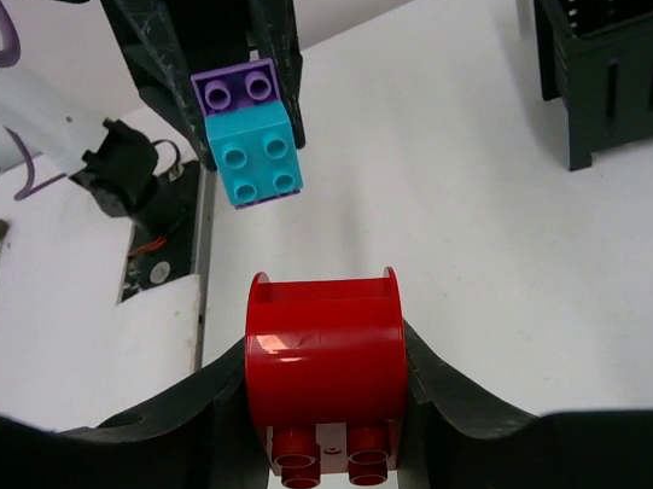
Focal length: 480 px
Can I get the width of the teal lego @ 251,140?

3.0cm

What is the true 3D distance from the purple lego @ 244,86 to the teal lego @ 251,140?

2.4cm

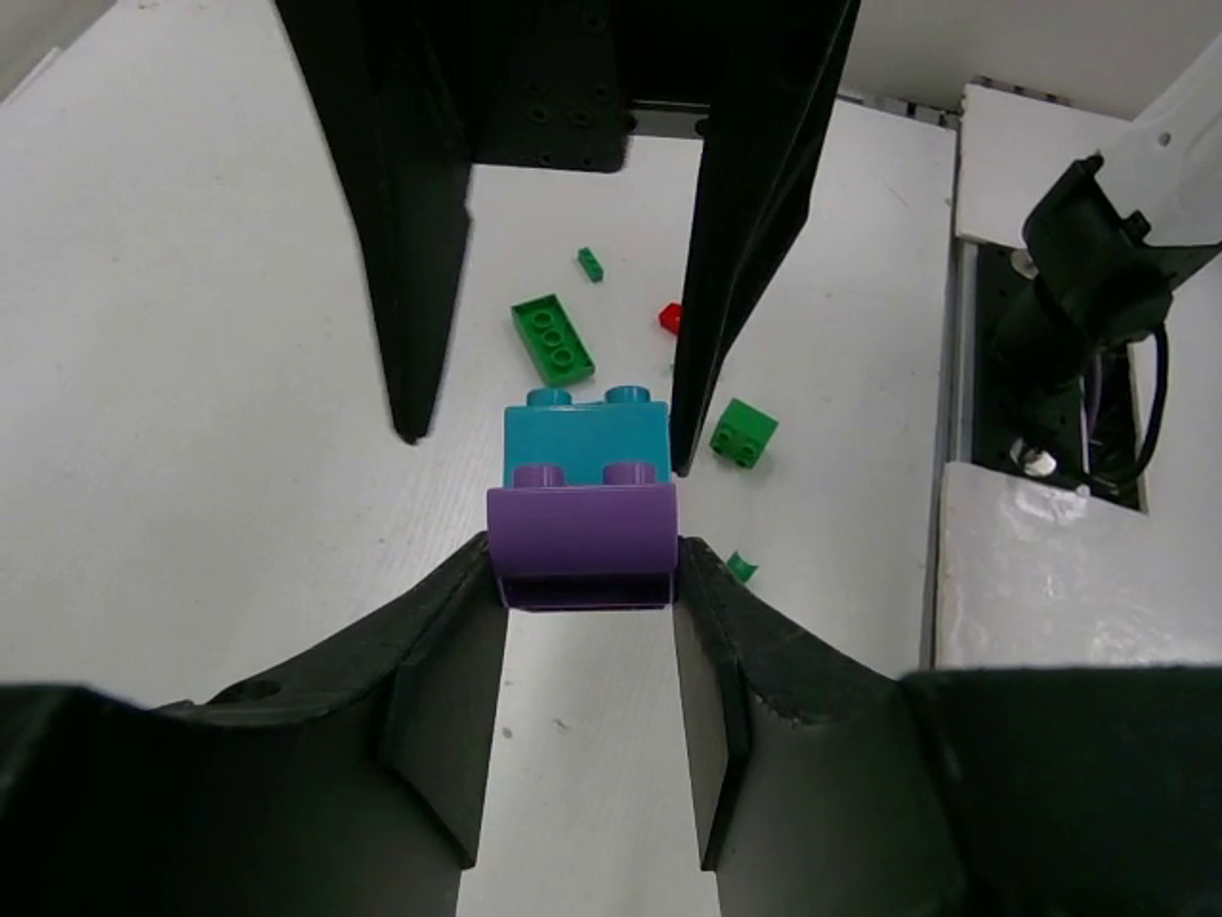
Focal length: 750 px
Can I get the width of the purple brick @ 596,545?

3.1cm

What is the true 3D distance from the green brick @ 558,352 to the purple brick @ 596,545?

36.0cm

